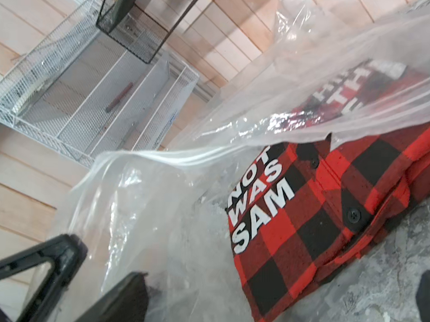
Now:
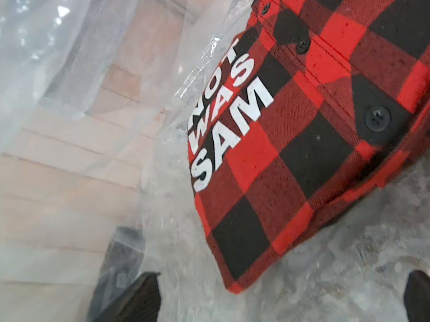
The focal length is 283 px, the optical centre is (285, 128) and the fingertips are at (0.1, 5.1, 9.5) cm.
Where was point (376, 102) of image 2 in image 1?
[353, 206]
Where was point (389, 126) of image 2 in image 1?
[360, 220]
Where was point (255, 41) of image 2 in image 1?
[282, 153]
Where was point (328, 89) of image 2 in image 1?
[328, 194]
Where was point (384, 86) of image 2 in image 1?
[358, 198]
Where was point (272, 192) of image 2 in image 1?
[291, 256]
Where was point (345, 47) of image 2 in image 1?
[338, 171]
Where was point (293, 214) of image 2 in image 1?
[303, 270]
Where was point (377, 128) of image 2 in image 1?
[353, 221]
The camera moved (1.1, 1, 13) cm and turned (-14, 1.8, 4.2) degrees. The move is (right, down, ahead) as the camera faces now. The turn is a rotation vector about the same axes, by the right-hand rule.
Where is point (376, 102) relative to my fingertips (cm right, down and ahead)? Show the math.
Same point in image 1: (353, 206)
Lens distortion: small
With the camera's turn undone = (353, 206) rotated by (14, -1.8, -4.2) degrees = (344, 130)
Disparity in x = 344 − 376 = -32 px
Pixels from centre = 344 − 285 = 59 px
Depth = (focal length × move right − pixels from centre × move ahead) / disparity = (283 × 1.1 − 59 × 13) / (-32) = (311.3 − 767) / (-32) = -455.7 / (-32) = 14.2 cm
Right of the camera = (x − centre x) × depth / focal length = (376 − 285) × 14.2 / 283 = 4.6 cm
Down from the camera = (y − centre y) × depth / focal length = (102 − 128) × 14.2 / 283 = -1.3 cm
From the fingertips = (right, down, depth) − fingertips = (4.6, -1.3, 14.2) − (0.1, 5.1, 9.5) = (4.5, -6.4, 4.7) cm
Between the fingers? no
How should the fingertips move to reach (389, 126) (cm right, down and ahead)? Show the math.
Same point in image 1: (360, 220)
Lens distortion: small
With the camera's turn undone = (360, 220) rotated by (14, -1.8, -4.2) degrees = (351, 142)
Disparity in x = 351 − 389 = -38 px
Pixels from centre = 351 − 285 = 66 px
Depth = (focal length × move right − pixels from centre × move ahead) / disparity = (283 × 1.1 − 66 × 13) / (-38) = (311.3 − 858) / (-38) = -546.7 / (-38) = 14.4 cm
Right of the camera = (x − centre x) × depth / focal length = (389 − 285) × 14.4 / 283 = 5.3 cm
Down from the camera = (y − centre y) × depth / focal length = (126 − 128) × 14.4 / 283 = -0.1 cm
From the fingertips = (right, down, depth) − fingertips = (5.3, -0.1, 14.4) − (0.1, 5.1, 9.5) = (5.2, -5.2, 4.9) cm
Between the fingers? no
